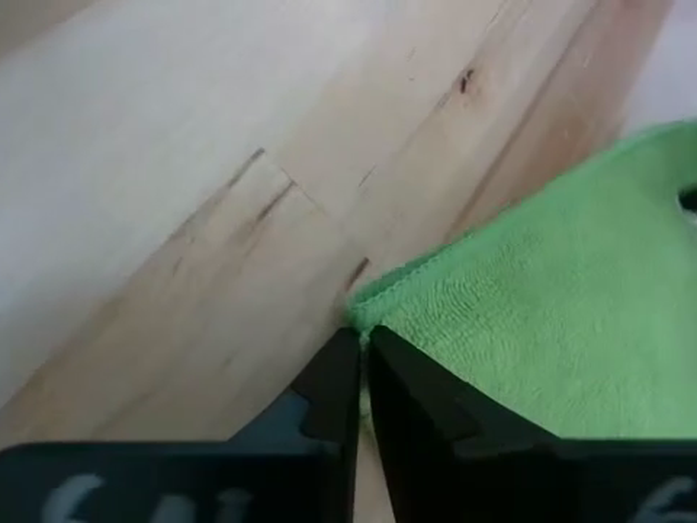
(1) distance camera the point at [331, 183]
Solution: 0.112 m.
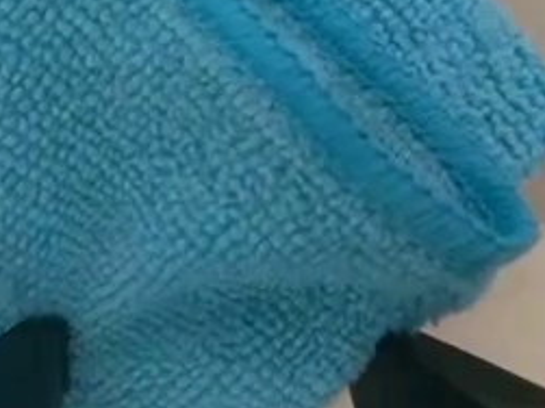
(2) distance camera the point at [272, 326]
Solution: 0.101 m.
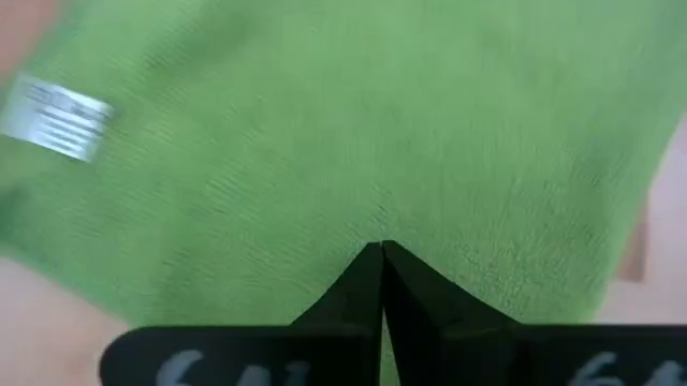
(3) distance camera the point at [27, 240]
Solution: 0.114 m.
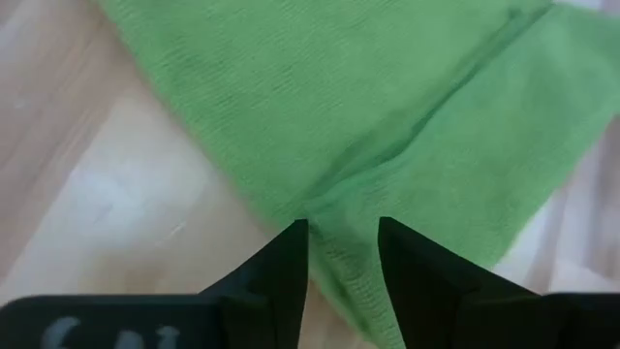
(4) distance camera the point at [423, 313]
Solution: 0.072 m.
